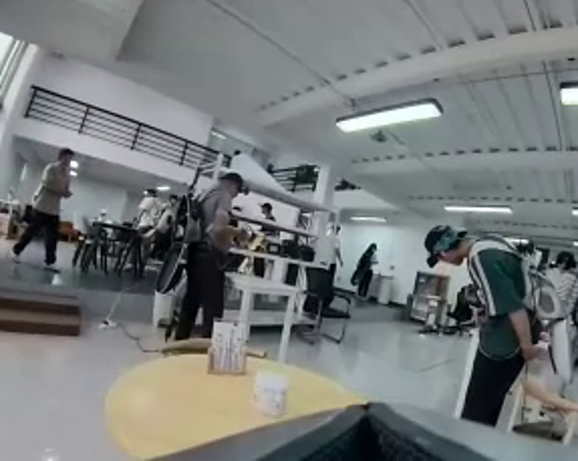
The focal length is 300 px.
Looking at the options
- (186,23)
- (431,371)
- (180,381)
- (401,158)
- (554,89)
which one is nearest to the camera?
(180,381)

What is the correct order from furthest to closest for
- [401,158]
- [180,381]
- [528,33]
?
[401,158] → [528,33] → [180,381]

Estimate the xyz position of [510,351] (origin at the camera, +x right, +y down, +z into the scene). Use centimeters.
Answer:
(110.4, 61.4, 119.7)

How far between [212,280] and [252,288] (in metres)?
0.34

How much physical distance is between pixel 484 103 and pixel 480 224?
9.435 ft

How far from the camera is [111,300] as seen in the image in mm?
3333

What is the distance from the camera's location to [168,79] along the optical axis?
11.759 ft

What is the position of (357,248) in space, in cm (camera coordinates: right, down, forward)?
(129.3, 34.0, 566.1)

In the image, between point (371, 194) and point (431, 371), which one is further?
point (371, 194)

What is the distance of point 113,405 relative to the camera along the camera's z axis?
19.97 inches

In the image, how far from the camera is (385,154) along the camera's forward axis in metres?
4.47

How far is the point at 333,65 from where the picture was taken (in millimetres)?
2760

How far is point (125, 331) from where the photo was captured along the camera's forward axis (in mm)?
2959

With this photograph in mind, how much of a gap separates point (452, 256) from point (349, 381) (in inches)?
68.13

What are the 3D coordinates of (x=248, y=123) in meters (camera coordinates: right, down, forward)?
(-0.581, -1.473, 4.197)

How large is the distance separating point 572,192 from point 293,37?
14.805 ft

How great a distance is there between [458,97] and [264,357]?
2941mm

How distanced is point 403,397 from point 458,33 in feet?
10.09

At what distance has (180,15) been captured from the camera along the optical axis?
2.48m

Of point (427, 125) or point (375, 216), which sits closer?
point (427, 125)

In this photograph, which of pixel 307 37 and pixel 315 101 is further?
pixel 315 101

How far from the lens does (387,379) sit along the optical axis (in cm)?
271.0

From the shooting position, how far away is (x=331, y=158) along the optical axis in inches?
197.12
